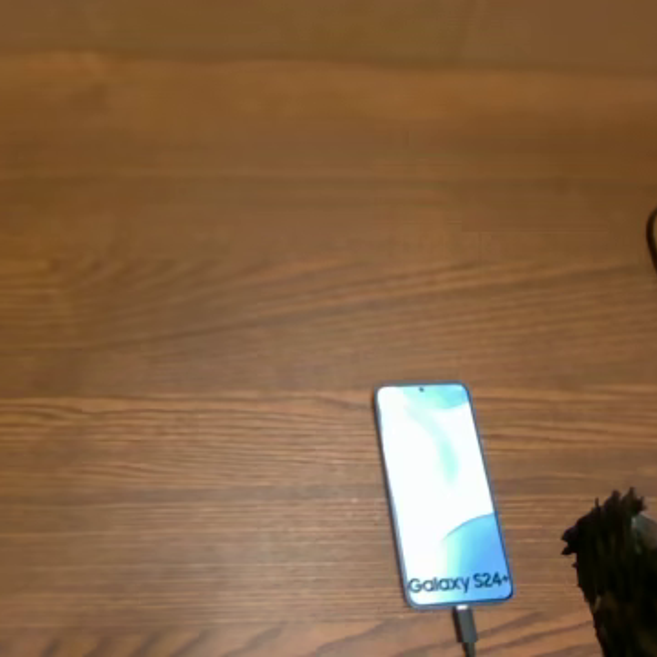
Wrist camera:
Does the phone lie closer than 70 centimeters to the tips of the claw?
Yes.
